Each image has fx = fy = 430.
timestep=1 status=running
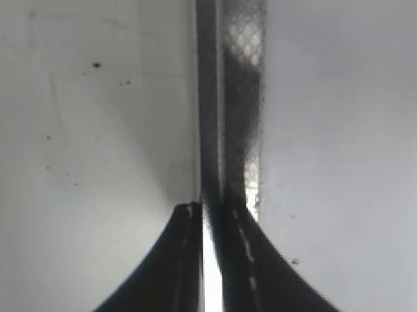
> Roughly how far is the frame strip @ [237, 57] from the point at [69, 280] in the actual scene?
Approximately 87 mm.
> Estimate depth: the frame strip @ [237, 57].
Approximately 113 mm.
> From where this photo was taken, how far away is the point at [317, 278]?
Approximately 144 mm.
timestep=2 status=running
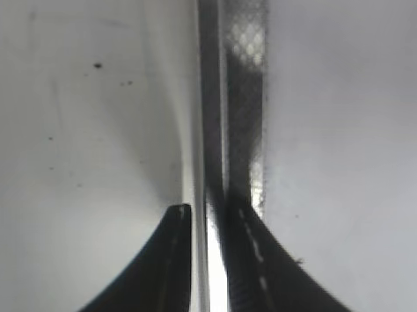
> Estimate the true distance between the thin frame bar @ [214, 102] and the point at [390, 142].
Approximately 51 mm.
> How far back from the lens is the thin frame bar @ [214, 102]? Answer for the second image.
Approximately 112 mm.
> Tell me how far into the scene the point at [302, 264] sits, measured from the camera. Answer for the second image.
Approximately 141 mm.
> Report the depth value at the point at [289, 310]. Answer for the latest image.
Approximately 72 mm.
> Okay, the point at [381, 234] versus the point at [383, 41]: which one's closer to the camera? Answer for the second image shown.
The point at [383, 41].
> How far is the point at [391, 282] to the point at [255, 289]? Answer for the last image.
Approximately 89 mm.
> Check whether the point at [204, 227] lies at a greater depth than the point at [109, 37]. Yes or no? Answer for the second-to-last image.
Yes.
